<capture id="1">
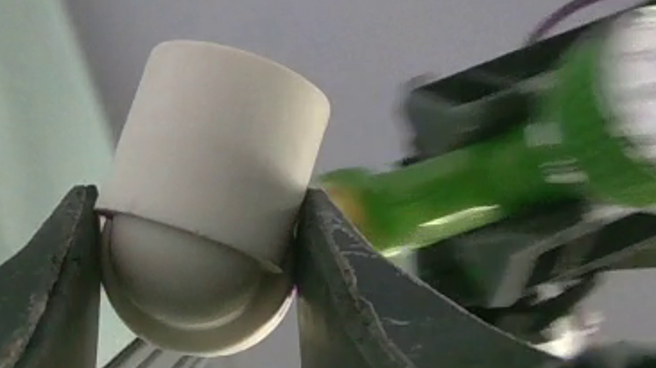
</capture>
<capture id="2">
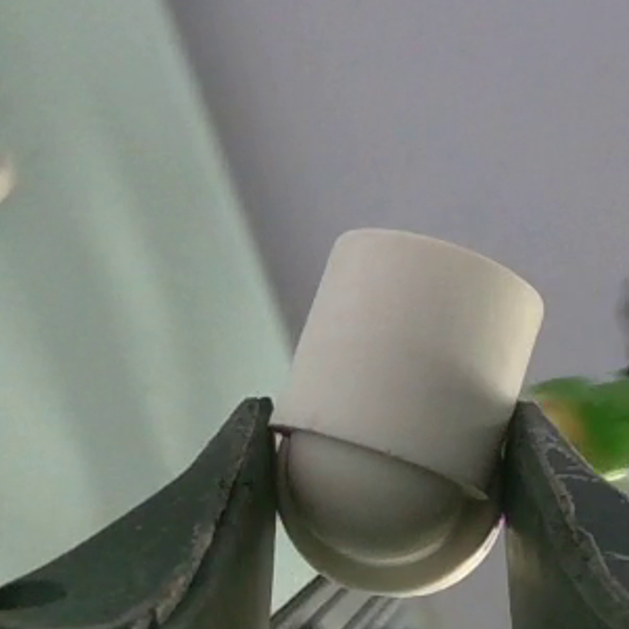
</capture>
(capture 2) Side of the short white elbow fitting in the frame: right.
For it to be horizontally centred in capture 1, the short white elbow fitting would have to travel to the right.
